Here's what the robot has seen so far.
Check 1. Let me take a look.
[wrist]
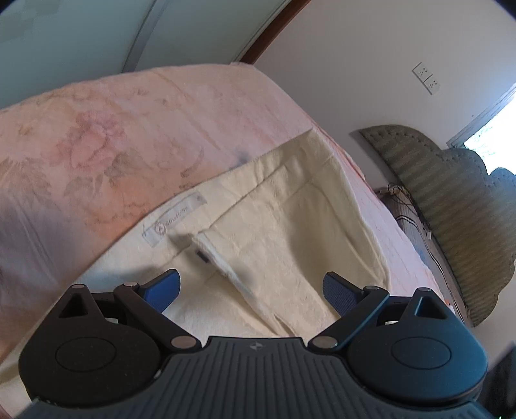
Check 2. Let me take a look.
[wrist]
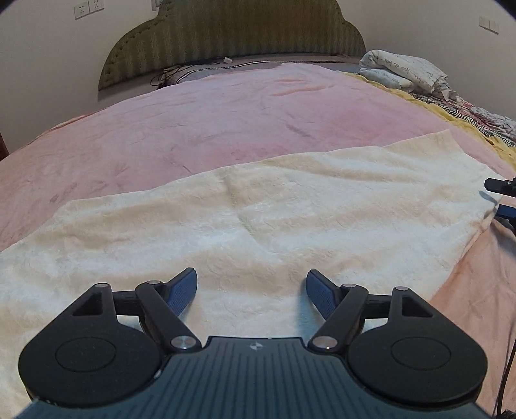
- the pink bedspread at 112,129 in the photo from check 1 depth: 0.19 meters
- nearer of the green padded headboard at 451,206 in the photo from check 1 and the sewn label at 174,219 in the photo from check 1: The sewn label
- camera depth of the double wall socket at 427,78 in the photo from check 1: 0.89 meters
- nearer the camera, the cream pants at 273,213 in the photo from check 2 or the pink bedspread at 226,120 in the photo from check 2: The cream pants
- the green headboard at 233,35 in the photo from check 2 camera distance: 1.14 meters
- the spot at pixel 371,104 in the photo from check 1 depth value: 1.10 meters
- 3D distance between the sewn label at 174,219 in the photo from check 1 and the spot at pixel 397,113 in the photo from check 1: 1.33 meters
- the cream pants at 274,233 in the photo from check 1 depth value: 0.24 meters
